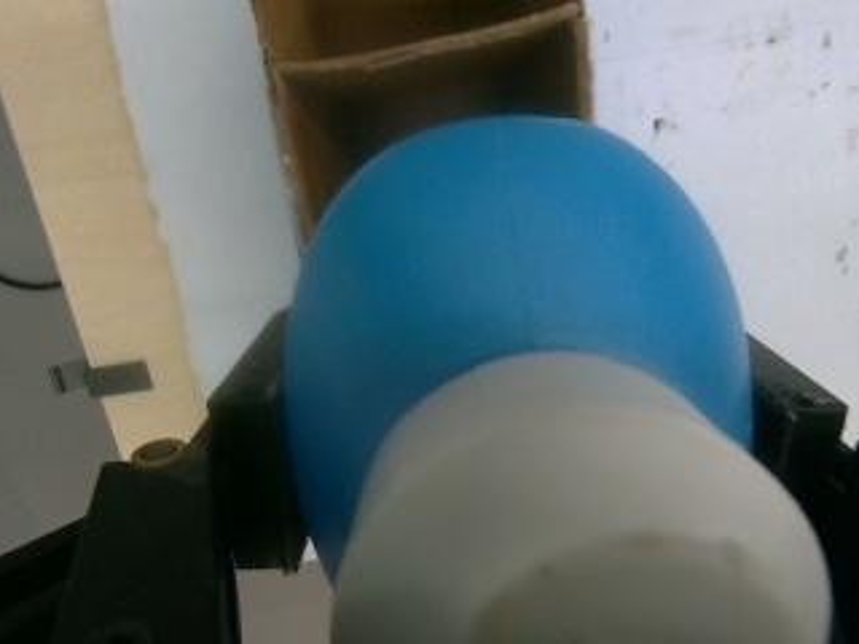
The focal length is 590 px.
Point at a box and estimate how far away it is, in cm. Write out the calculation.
Location: (387, 68)
Opposite edges: (278, 122), (586, 63)
Apparent size = √((586 - 278)² + (122 - 63)²) = 314 px
Actual size ≈ 9.8 cm
Distance from the camera = focal length × actual size / apparent size = 590 × 9.8 / 314 = 18.4 cm
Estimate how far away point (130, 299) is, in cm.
38.7
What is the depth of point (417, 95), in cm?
32.5
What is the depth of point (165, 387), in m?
0.405
